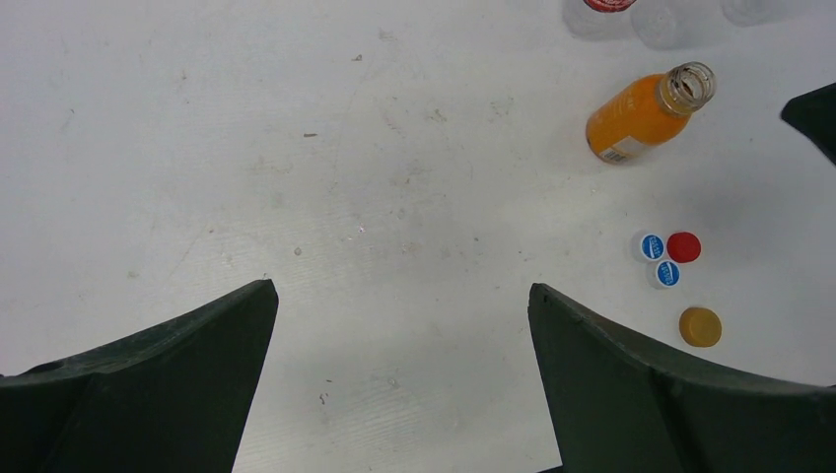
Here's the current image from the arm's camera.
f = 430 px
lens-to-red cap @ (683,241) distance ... 0.44 metres
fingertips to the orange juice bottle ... 0.33 metres
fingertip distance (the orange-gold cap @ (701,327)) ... 0.41 metres
